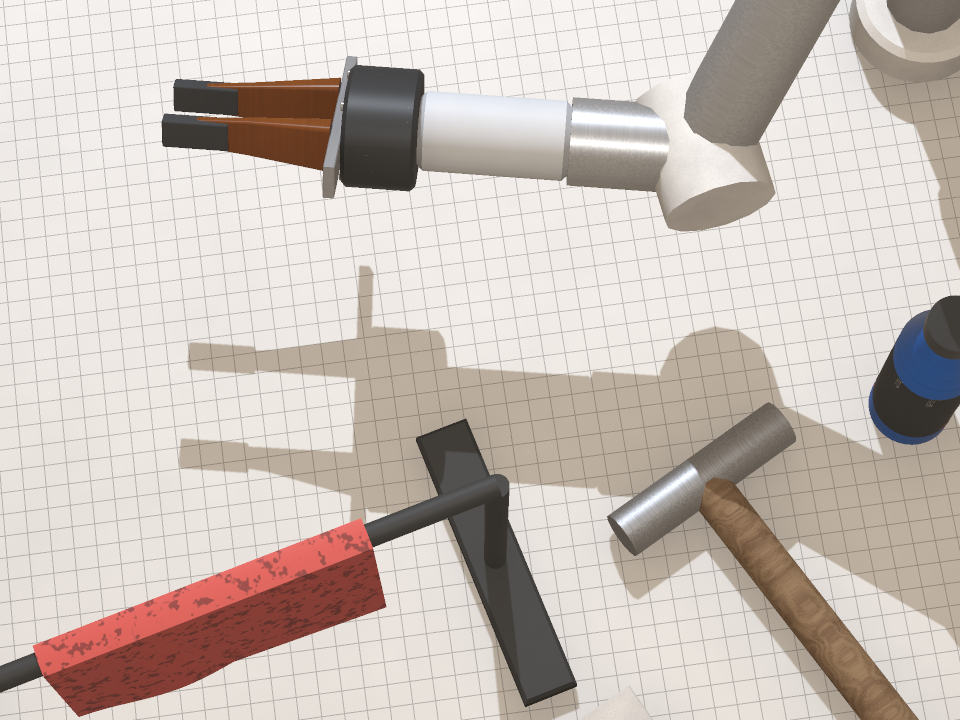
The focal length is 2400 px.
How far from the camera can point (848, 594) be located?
1.309 metres

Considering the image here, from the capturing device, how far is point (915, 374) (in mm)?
1240

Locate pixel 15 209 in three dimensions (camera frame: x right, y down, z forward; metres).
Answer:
(-0.267, -0.087, 1.379)

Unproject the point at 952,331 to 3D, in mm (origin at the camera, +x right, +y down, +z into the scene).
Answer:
(238, -14, 1206)

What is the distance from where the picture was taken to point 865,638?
1.301 m

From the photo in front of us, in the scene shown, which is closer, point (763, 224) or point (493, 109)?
point (493, 109)

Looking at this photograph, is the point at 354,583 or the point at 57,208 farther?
the point at 57,208

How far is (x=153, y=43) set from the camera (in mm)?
1411

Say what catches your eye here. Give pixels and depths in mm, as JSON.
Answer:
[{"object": "hammer", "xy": [759, 552], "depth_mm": 1290}]

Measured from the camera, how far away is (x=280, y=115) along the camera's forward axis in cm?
127.9

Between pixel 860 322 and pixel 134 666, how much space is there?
46.1cm

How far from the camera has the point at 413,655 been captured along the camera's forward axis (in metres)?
1.299

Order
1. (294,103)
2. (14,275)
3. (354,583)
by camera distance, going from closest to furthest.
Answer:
(354,583) → (294,103) → (14,275)

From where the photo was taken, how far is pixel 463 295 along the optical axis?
1.363 m

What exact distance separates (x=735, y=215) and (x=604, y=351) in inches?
5.04

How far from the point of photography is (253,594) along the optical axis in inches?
44.74

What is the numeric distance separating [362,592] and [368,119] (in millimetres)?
241

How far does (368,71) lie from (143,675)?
0.332 m
